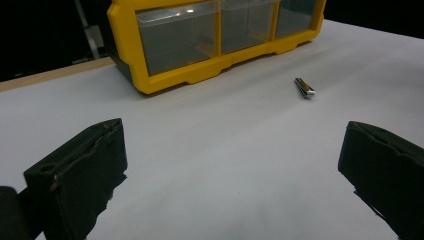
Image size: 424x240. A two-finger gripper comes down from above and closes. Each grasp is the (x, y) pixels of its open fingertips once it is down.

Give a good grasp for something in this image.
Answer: [[283, 90], [324, 90]]

